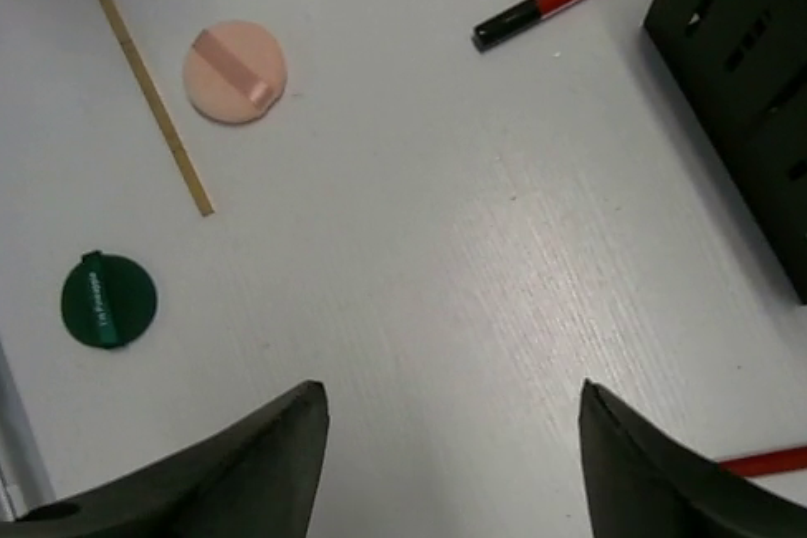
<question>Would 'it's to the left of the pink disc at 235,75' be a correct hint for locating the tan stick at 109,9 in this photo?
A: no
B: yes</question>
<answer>B: yes</answer>
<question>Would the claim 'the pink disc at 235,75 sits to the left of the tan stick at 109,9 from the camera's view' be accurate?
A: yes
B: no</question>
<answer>B: no</answer>
